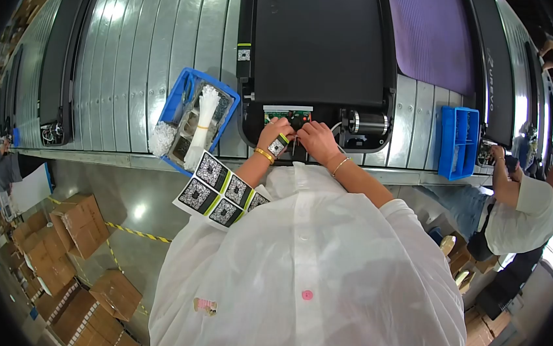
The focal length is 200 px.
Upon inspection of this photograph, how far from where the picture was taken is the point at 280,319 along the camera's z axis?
167 mm

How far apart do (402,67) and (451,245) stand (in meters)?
2.044

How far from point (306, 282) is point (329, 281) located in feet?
0.087

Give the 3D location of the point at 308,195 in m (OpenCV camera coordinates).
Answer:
(0.053, 0.038, 0.331)

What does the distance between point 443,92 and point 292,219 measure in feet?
2.671

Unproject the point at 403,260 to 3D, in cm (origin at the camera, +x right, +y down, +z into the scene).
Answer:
(15.0, 10.6, 18.9)

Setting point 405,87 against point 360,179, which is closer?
point 360,179

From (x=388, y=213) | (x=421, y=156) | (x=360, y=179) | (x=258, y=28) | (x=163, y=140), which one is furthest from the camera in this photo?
(x=421, y=156)

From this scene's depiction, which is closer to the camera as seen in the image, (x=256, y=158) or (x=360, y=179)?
(x=360, y=179)

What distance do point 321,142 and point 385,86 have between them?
28.6 centimetres

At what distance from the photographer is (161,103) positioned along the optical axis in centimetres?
61.3

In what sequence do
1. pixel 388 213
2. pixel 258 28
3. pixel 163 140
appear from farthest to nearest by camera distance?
pixel 163 140 → pixel 258 28 → pixel 388 213

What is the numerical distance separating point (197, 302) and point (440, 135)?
3.081 feet

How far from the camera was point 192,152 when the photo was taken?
1.792 feet

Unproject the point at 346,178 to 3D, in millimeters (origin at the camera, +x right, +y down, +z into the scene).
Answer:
(162, 14, 444)

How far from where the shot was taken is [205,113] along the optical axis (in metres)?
0.513

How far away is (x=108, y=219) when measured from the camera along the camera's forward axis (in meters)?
1.673

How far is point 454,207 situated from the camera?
0.723 meters

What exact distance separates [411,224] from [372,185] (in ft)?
0.477

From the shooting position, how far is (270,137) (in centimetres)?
49.2

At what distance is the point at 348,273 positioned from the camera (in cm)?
19.9

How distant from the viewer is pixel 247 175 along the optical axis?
1.528ft
